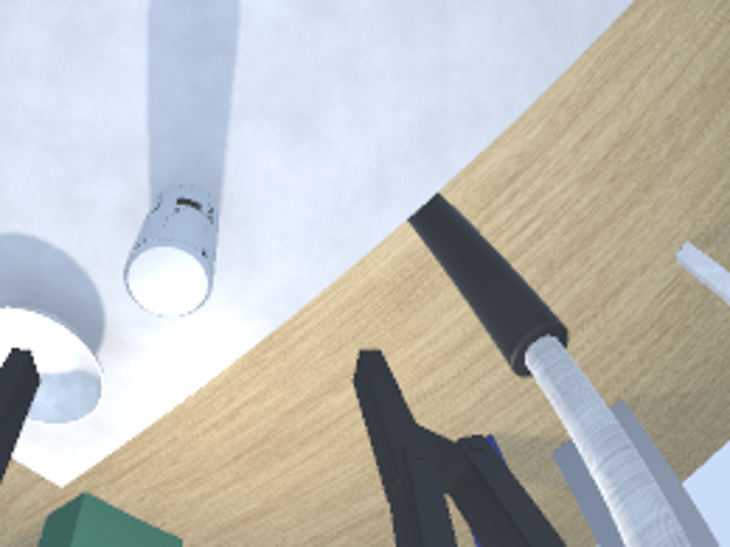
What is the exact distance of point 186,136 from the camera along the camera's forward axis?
379 mm

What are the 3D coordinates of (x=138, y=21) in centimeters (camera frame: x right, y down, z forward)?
(-17.6, -21.1, 31.8)

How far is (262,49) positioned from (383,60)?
4.17 inches

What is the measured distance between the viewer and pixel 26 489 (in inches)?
66.56

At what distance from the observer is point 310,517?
83.08 inches

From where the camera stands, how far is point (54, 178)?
36.3cm

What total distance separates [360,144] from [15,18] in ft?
1.098

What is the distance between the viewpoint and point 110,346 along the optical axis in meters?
0.468

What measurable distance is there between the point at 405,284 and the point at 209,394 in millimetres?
773

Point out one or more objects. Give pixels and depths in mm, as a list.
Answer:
- bowl (54, 357): 455 mm
- can (175, 253): 304 mm

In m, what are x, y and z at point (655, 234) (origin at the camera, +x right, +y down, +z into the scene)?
(1.200, -0.132, 1.701)

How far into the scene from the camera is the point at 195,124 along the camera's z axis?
1.233 feet

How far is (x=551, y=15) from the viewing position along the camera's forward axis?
402 mm

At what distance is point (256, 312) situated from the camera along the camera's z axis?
1.597 feet
